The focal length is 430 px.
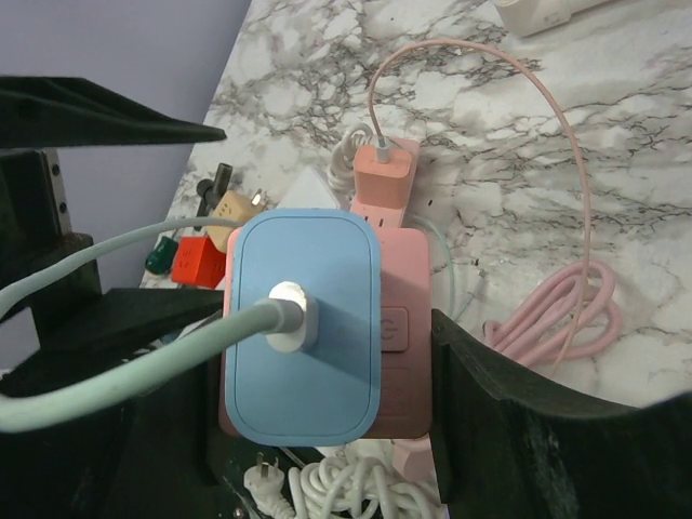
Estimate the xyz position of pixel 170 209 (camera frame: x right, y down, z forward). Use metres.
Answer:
(-0.300, -0.088, 0.710)

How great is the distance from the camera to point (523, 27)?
0.344 m

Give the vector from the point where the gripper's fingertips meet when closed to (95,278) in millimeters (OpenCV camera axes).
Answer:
(-139, -10, 92)

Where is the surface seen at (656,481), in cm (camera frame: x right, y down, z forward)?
(3.0, 2.1, 4.0)

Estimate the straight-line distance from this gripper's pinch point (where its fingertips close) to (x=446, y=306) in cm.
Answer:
21.5

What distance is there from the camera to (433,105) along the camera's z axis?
1.338 feet

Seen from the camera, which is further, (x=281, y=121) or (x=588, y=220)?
(x=281, y=121)

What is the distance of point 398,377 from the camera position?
0.372 ft

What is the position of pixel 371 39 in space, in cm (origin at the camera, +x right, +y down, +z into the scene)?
(2.6, -25.9, 49.2)

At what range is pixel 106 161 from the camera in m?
0.682

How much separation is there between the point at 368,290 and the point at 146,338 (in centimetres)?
16.6

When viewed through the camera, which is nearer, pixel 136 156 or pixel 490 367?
pixel 490 367

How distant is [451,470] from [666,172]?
0.265 m

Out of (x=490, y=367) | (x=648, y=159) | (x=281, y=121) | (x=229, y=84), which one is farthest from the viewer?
(x=229, y=84)

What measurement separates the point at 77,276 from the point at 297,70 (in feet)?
1.452

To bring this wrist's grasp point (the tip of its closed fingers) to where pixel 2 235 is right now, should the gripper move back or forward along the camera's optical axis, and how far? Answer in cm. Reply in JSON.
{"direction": "forward", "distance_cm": 4.6}

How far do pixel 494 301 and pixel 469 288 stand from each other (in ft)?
0.076

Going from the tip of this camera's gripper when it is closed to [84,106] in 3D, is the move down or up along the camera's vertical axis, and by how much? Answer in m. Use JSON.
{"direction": "up", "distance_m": 0.090}

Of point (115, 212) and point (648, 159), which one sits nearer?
point (648, 159)

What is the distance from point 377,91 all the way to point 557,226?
0.253 m

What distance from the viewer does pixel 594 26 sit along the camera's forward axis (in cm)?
32.5

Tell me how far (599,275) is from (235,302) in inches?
10.37

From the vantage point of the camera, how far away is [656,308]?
0.837 ft

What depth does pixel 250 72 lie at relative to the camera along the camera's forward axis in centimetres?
65.5

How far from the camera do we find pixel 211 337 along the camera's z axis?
0.074 m

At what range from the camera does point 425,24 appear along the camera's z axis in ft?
1.447

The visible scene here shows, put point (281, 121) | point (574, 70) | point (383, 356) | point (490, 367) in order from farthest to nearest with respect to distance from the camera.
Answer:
point (281, 121) > point (574, 70) > point (383, 356) > point (490, 367)
